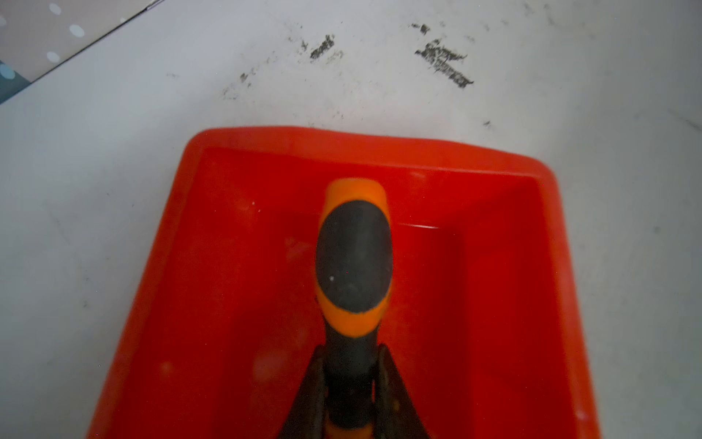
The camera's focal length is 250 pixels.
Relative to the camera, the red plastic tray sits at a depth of 2.7 inches.
